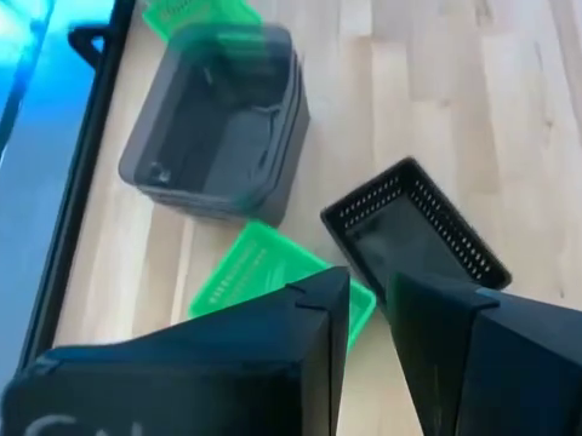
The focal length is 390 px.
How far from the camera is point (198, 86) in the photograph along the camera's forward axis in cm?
50.1

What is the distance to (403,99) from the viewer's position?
1.658 ft

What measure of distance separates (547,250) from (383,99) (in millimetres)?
271

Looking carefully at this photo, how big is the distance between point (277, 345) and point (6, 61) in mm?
2700

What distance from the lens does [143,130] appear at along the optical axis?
0.427 meters

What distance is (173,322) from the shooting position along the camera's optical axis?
0.466 m

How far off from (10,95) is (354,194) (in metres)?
2.269

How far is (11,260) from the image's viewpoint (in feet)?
5.550

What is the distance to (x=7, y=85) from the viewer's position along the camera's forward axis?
2096 millimetres

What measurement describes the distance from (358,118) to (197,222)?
247 mm

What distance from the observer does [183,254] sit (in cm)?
49.5

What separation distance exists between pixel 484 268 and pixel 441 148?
0.563 feet

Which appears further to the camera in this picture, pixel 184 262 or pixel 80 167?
pixel 80 167

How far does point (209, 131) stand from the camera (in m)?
0.530

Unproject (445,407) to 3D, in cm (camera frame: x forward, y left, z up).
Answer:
(7.0, -2.9, -3.6)

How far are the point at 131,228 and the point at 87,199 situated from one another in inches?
3.38

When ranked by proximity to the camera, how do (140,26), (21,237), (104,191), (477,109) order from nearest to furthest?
(477,109), (104,191), (140,26), (21,237)

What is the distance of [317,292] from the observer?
0.075 metres

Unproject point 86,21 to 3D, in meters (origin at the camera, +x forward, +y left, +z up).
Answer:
(0.651, 0.320, 0.310)

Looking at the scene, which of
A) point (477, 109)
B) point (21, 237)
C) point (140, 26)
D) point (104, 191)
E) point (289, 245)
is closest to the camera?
point (289, 245)

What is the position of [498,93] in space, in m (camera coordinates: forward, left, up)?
(0.476, -0.265, 0.159)

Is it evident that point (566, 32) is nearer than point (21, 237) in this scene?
Yes

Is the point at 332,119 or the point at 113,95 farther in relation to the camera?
the point at 113,95
